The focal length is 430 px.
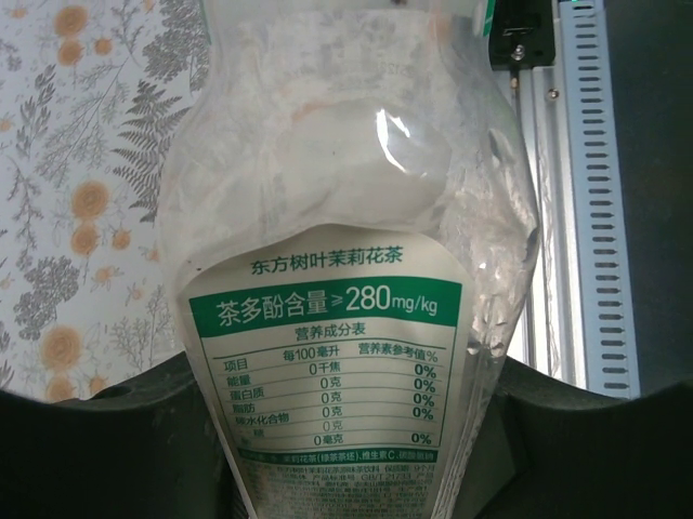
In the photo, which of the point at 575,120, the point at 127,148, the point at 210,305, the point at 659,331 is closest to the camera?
the point at 210,305

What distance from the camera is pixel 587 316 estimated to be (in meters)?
0.35

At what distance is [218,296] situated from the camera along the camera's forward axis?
0.06 metres

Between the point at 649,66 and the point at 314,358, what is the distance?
47.4 cm

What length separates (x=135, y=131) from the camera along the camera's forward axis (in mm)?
434

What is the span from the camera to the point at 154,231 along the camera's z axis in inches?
16.20

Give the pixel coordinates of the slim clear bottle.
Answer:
(336,324)

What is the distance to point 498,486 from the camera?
7.2 cm

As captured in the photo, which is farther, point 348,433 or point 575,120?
point 575,120

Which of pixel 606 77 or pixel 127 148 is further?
pixel 127 148

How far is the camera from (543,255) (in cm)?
36.8

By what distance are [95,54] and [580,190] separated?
514 mm

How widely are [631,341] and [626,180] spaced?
0.14m

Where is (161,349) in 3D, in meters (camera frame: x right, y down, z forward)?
(-0.166, 0.082, 0.389)

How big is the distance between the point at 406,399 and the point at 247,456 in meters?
0.03

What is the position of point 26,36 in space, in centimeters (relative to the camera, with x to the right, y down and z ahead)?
(-35.4, -25.2, 47.1)

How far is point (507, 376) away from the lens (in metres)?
0.08

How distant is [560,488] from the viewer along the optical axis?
5.6cm
